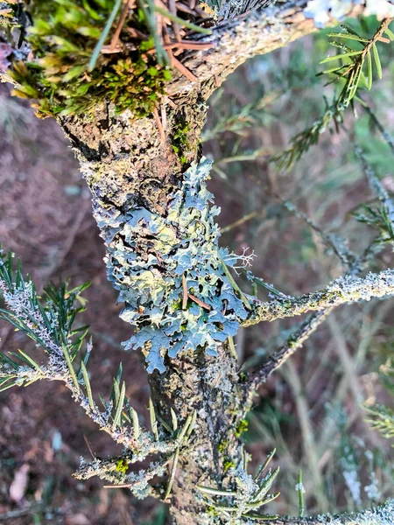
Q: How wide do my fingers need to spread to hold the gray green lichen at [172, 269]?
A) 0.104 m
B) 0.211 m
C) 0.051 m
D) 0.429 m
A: C
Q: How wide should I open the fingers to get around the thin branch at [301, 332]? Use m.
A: 0.007 m
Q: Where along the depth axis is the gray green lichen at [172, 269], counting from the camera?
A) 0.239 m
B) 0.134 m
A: A
